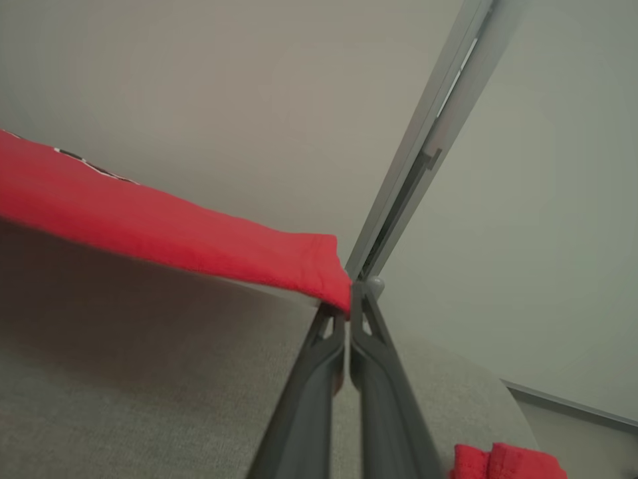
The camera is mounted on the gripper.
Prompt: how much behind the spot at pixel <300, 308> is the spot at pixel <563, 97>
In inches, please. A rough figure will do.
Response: 5in.

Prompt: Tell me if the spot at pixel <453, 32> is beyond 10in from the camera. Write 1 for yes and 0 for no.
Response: 1

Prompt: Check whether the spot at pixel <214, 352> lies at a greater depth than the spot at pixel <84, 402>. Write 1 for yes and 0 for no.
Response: 1

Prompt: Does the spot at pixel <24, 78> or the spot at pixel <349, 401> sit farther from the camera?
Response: The spot at pixel <24, 78>.

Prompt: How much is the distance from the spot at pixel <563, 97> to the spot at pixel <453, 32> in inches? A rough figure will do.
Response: 7in.

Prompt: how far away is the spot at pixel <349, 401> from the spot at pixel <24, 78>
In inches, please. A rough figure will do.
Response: 25in.

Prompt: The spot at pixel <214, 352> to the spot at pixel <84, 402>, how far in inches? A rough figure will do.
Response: 3in.

